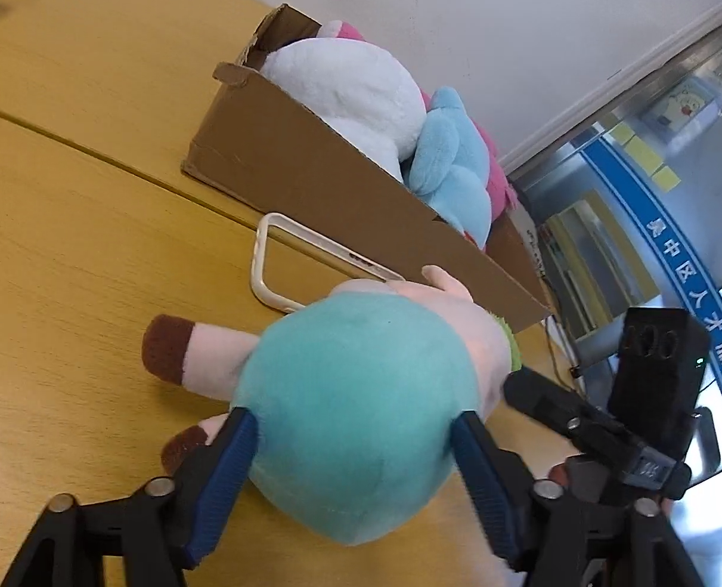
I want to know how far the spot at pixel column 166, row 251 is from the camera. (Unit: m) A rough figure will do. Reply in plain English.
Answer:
The scene depth at the spot at pixel column 166, row 251 is 0.18 m.
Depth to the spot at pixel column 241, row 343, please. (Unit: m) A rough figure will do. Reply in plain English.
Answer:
From the viewpoint of this photo, the spot at pixel column 241, row 343 is 0.13 m away.
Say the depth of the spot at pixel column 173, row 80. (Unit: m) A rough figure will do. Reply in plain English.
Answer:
The estimated depth of the spot at pixel column 173, row 80 from the camera is 0.26 m.
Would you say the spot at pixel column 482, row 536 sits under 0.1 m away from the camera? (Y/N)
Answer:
N
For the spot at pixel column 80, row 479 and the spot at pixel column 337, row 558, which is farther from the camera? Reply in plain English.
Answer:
From the camera's viewpoint, the farther of the spot at pixel column 80, row 479 and the spot at pixel column 337, row 558 is the spot at pixel column 337, row 558.
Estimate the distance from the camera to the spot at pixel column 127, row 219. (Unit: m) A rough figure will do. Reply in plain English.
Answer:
The camera sees the spot at pixel column 127, row 219 at a depth of 0.17 m.
